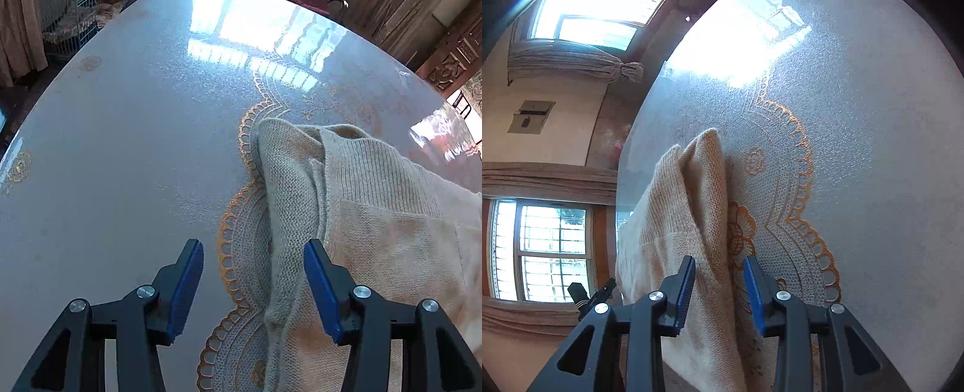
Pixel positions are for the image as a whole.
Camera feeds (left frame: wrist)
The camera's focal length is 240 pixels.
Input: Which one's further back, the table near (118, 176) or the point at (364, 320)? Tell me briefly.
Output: The table near (118, 176).
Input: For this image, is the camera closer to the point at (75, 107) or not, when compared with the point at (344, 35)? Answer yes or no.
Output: Yes
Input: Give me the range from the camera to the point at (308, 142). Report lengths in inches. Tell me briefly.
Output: It's roughly 7.4 inches from the lens.
